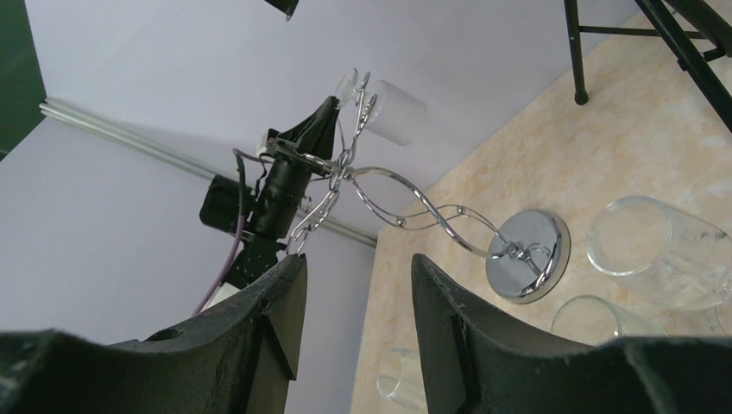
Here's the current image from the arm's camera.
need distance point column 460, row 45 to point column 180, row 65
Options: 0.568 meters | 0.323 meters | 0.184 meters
0.568 meters
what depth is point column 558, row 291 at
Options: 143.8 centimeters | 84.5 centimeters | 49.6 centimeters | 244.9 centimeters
49.6 centimeters
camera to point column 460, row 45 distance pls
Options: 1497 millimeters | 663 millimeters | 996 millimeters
663 millimeters
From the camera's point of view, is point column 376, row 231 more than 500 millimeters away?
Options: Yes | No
Yes
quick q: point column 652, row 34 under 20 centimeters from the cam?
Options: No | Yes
No
